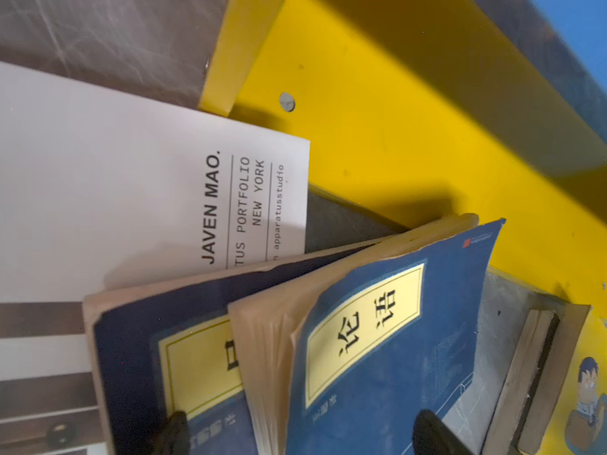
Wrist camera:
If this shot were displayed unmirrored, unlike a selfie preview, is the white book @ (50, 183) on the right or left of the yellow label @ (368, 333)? Left
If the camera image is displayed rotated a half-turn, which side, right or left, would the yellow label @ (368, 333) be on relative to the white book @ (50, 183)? Left
